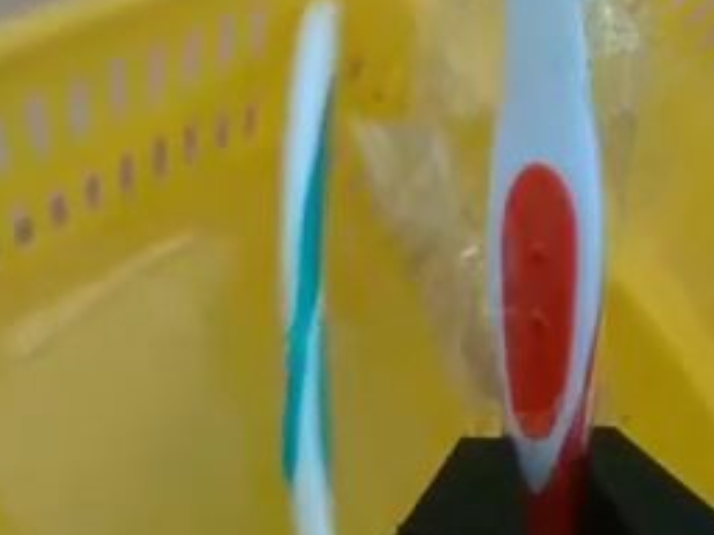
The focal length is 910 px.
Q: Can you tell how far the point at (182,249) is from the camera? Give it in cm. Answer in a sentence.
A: The z-distance from the camera to the point at (182,249) is 19.6 centimetres.
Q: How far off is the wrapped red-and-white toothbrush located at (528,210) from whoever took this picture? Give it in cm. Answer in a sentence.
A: Looking through the camera, the wrapped red-and-white toothbrush located at (528,210) is about 9.1 centimetres away.
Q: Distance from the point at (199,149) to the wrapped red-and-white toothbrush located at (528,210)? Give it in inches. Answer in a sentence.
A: As the crow flies, the wrapped red-and-white toothbrush located at (528,210) to the point at (199,149) is 4.5 inches.
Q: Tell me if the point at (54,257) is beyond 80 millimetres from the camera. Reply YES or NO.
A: YES.
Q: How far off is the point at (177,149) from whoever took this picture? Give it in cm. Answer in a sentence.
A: The distance between the lens and the point at (177,149) is 18.7 centimetres.
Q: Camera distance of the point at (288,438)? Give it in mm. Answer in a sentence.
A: Measured from the camera, the point at (288,438) is 184 millimetres away.
